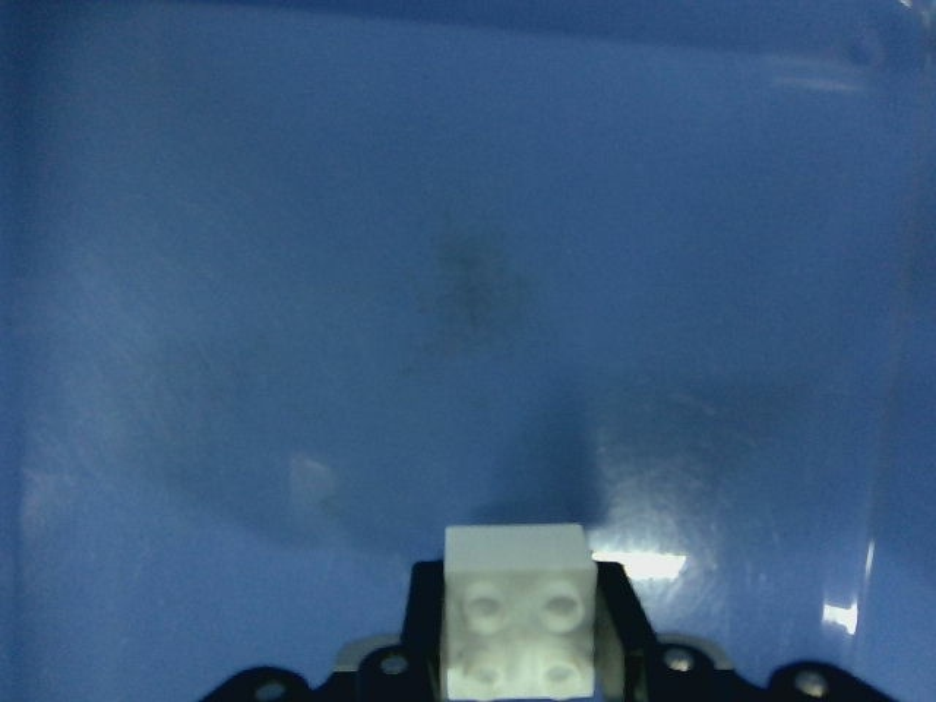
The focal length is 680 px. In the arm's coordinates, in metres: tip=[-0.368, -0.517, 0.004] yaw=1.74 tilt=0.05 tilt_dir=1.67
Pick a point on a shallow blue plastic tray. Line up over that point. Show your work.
Shallow blue plastic tray: pixel (366, 277)
Where the gripper would land: (524, 596)
Gap right in the image ~ -0.036 m
Gap up in the image ~ 0.076 m
Image right, in the arm's axes = (cos(yaw), sin(yaw)) = (cos(1.74), sin(1.74)) = (-0.168, 0.986)
Image up, in the arm's axes = (-sin(yaw), cos(yaw)) = (-0.986, -0.168)
Move = gap right * image right + gap up * image up = -0.036 * (-0.168, 0.986) + 0.076 * (-0.986, -0.168) = (-0.069, -0.048) m
New position = tip + move = (-0.368, -0.517) + (-0.069, -0.048) = (-0.437, -0.565) m
Distance to move = sqrt((-0.069)**2 + (-0.048)**2) = 0.084 m
Lined up before the move (within 0.02 m)? 0.084 >= 0.02, so no
